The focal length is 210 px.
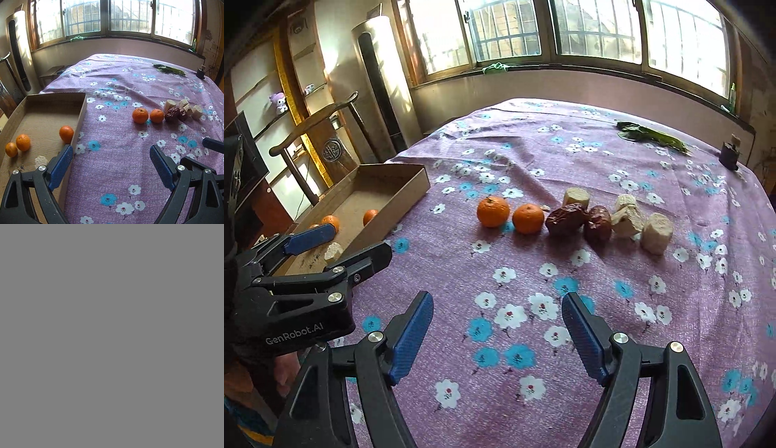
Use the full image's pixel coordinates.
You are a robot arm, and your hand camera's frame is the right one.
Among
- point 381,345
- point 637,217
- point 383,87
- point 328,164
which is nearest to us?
point 381,345

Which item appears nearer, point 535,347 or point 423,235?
point 535,347

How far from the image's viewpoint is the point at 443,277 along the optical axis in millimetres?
204

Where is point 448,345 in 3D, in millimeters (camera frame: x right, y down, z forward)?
(-41, 89, 158)

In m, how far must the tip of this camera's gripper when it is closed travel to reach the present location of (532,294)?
0.06

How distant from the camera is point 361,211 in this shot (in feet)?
1.00

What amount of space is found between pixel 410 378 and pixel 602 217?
230mm

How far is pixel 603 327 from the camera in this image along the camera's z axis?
0.255ft

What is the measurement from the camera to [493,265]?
0.680 ft

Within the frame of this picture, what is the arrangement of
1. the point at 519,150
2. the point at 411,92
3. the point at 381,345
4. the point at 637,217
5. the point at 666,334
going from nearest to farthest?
the point at 381,345 → the point at 666,334 → the point at 637,217 → the point at 519,150 → the point at 411,92

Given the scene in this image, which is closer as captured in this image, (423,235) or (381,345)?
(381,345)

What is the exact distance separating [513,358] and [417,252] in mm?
158

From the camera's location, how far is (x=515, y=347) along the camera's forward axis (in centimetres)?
14.9

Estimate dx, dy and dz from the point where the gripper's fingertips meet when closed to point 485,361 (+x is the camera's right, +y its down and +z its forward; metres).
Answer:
(-0.010, 0.059, 0.015)

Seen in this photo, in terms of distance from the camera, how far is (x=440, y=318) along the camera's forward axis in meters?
0.17

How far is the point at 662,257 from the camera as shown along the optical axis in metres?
0.17

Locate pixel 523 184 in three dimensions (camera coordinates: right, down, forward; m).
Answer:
(0.037, -0.073, 0.283)

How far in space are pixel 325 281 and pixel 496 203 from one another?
0.18m

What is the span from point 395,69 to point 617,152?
6.479 ft

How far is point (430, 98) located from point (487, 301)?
2064mm

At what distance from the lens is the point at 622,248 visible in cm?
19.1

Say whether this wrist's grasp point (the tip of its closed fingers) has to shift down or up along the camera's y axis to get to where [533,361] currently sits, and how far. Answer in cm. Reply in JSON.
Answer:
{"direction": "down", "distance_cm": 5.7}

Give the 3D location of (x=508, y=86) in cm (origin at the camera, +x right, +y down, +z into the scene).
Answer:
(8.4, -104.7, 119.1)

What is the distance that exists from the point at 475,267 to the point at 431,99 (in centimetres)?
201.0

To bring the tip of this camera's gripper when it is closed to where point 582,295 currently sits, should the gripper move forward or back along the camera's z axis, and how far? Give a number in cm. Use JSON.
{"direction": "forward", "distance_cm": 3.3}

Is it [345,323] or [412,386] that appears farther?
[412,386]

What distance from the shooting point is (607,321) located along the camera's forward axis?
0.14m
